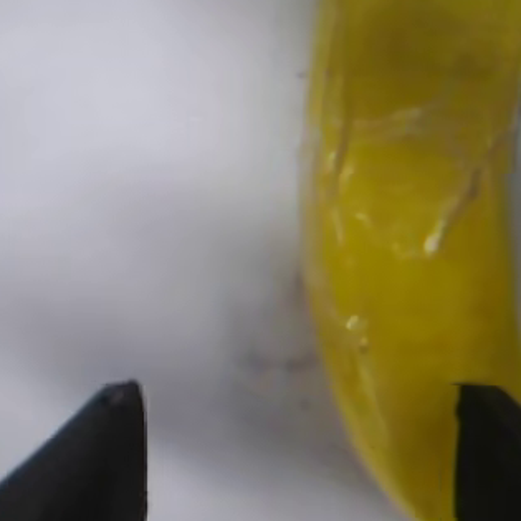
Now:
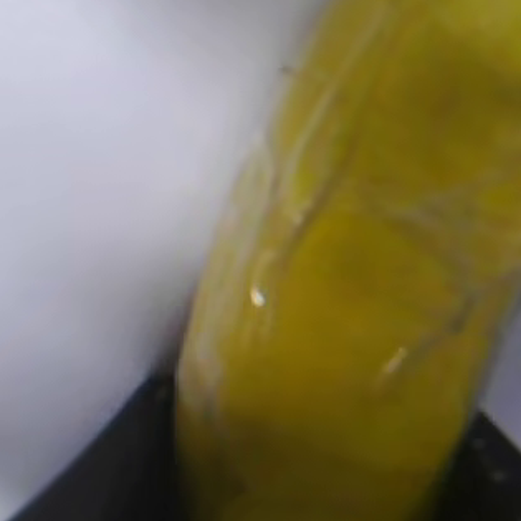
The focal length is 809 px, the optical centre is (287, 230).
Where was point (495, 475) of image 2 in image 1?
on the gripper
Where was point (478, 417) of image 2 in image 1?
on the gripper
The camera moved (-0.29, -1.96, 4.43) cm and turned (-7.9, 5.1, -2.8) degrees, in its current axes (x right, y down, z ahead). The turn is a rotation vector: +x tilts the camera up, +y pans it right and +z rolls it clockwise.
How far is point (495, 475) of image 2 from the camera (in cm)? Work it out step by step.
Same point in image 1: it moves with the camera, so can't triangulate
Estimated depth ~ 9.0 cm
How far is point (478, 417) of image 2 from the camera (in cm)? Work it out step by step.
Same point in image 1: it moves with the camera, so can't triangulate
Estimated depth ~ 10.6 cm
